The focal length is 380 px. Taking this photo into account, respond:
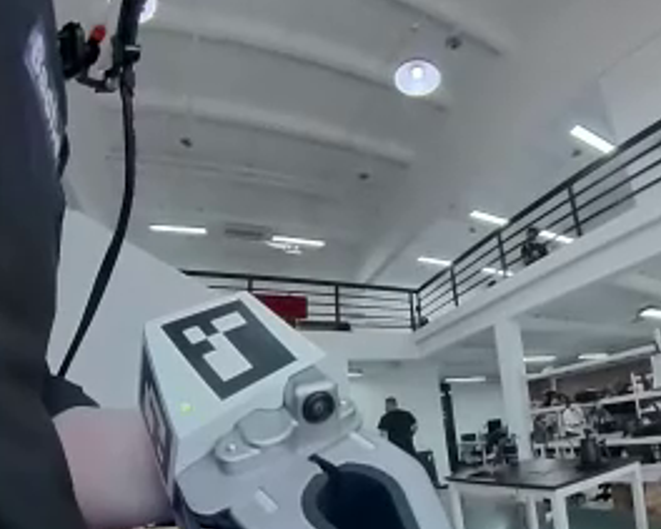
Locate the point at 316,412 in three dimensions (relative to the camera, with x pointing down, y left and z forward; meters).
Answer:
(0.075, 0.011, 0.198)

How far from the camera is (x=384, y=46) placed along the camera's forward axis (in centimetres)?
509.8

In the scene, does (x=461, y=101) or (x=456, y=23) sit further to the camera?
(x=461, y=101)

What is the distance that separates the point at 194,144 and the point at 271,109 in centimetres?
147.3

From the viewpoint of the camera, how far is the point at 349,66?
5338mm

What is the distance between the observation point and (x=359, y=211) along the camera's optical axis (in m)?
8.159

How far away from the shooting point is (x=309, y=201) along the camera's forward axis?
7956 millimetres

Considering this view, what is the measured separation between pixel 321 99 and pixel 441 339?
409.3 cm

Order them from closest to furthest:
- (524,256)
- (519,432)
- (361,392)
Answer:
(519,432) → (524,256) → (361,392)

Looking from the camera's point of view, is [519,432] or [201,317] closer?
[201,317]

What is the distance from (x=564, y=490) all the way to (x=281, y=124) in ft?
20.336

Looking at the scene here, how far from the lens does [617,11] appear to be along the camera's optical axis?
314.3cm

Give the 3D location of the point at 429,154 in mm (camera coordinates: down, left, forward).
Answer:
(-1939, -1579, 6513)

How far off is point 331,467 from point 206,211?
27.695 feet

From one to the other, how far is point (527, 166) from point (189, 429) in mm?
6544

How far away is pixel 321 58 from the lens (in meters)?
5.251

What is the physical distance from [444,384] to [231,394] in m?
7.402

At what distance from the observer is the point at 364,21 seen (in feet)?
15.812

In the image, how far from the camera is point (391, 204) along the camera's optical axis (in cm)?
773.2

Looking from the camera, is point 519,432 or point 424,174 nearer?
point 519,432

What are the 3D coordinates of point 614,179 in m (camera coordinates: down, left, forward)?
(-1.015, -2.702, 3.096)

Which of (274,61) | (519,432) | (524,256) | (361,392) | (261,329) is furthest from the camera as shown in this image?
(361,392)

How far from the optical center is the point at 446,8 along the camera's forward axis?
14.161ft
